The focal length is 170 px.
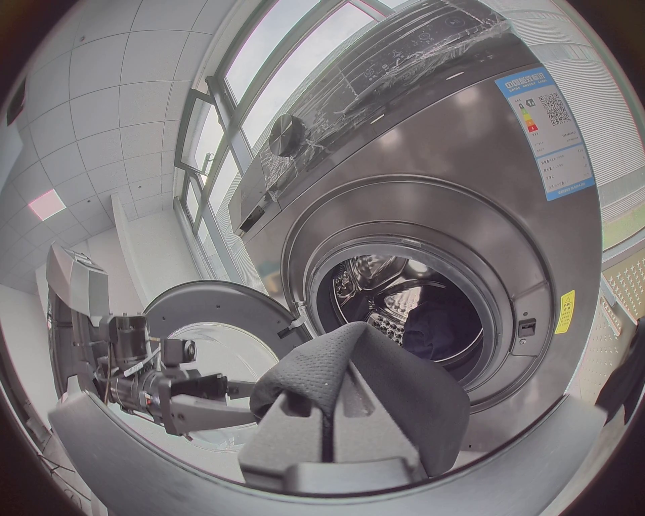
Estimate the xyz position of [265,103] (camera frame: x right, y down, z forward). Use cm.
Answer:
(-47.7, -128.1, 111.1)

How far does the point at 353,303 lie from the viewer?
1.936ft

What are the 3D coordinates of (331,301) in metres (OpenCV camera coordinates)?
(0.019, 0.097, 0.380)

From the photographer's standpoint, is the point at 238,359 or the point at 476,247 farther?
the point at 238,359

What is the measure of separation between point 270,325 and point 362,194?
0.302 metres

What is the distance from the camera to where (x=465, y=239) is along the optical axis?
0.143 metres

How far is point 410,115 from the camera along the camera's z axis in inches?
4.75

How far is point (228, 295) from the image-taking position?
0.319 meters

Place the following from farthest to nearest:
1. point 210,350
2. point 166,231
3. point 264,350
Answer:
point 166,231, point 264,350, point 210,350

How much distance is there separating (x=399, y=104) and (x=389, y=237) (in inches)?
5.45

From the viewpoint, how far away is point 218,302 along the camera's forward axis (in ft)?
1.023

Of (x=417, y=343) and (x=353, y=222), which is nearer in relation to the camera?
(x=353, y=222)

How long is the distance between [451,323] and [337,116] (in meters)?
0.455

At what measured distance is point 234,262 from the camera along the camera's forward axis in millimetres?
2510

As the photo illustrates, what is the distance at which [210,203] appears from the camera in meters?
2.405

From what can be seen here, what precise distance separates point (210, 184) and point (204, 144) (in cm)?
57.3

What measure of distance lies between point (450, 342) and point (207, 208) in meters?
3.131

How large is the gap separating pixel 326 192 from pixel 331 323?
0.272 meters

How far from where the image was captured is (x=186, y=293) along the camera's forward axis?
29.2cm

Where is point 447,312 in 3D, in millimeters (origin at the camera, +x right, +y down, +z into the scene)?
(304, 134, 359)

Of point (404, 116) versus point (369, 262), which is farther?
point (369, 262)

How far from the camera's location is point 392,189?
0.550 ft

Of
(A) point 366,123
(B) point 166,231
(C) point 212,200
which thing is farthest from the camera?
(B) point 166,231
